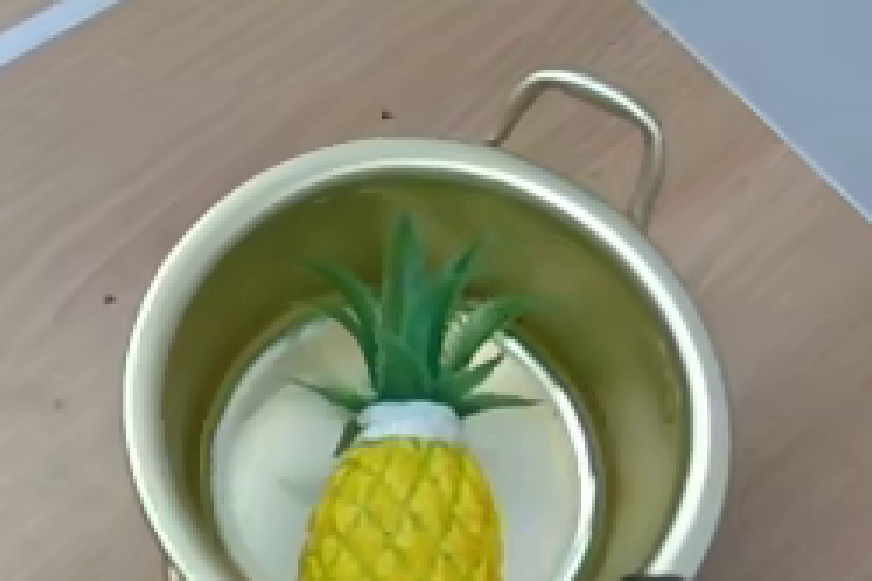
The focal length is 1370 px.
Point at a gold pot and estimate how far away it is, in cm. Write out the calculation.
Position in the image: (618, 358)
Endpoints: (135, 485), (709, 342)
Apparent span = sqrt((709 - 135)^2 + (485 - 342)^2) = 592 px
Real span: about 16.1 cm
Distance = focal length * real span / apparent span = 1370 * 16.1 / 592 = 37.3 cm
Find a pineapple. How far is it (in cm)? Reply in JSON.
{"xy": [400, 565], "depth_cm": 35.7}
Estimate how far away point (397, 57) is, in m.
0.508
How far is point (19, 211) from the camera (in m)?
0.460
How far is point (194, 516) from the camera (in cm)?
34.6
